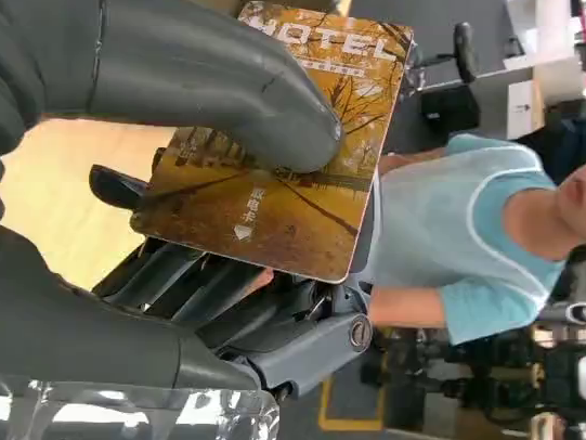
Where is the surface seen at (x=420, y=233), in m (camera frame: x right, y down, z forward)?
(0.236, 0.025, 0.848)

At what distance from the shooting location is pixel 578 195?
0.674m

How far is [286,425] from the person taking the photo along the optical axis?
1819 mm

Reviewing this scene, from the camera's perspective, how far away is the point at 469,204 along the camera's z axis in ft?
2.672

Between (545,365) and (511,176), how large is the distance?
53.74 inches

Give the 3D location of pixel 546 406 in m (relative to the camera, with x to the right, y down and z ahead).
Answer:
(1.002, 0.739, 1.769)

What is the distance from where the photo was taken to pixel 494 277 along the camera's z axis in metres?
0.780

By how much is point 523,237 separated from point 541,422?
149.1cm

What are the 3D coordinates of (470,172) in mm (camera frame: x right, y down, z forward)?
(325, -86, 835)

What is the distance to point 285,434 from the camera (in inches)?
71.14

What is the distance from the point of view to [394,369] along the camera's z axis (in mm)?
2390

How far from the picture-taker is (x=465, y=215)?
813 mm

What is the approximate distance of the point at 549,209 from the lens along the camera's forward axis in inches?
28.71

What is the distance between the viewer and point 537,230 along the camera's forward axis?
743 mm
